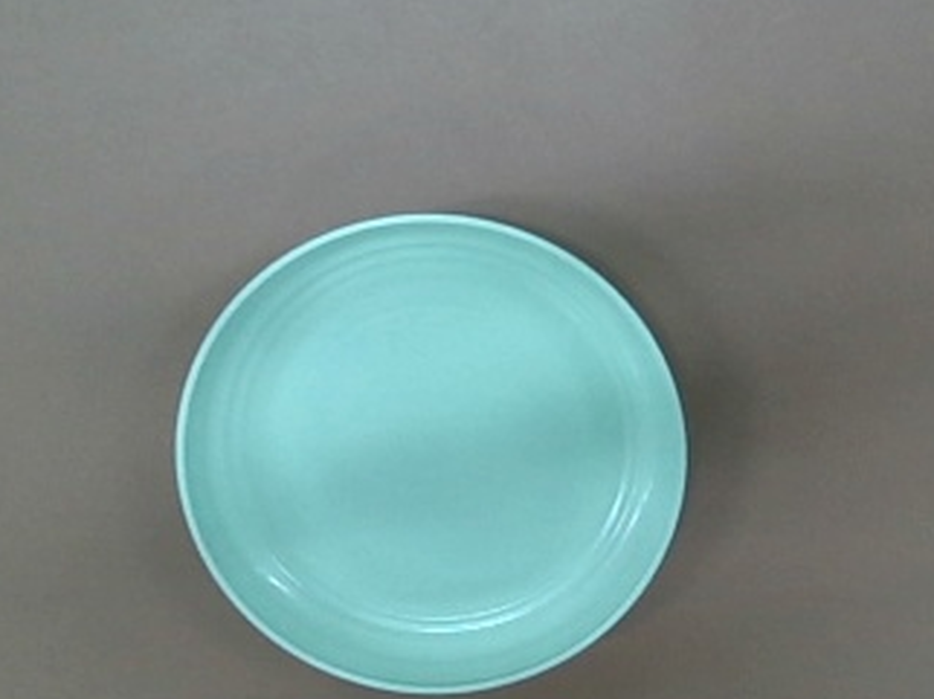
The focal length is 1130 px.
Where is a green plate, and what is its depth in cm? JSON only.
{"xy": [430, 430], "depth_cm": 45.8}
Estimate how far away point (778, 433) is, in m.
0.466
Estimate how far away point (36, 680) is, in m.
0.485
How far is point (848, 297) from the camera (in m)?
0.452
